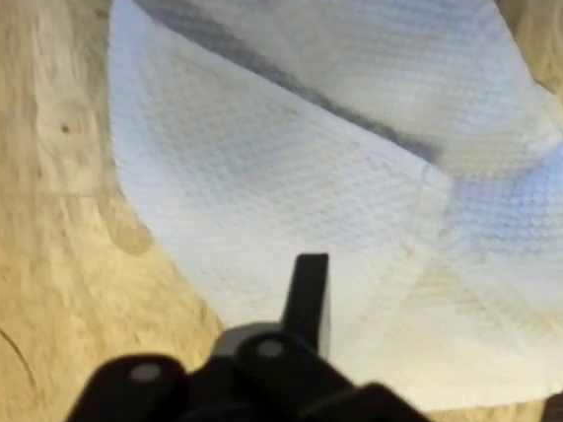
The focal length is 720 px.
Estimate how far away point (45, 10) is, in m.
0.26
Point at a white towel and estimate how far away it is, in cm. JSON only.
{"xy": [290, 160], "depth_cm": 26.8}
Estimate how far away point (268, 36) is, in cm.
26.9
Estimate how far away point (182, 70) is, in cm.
24.5
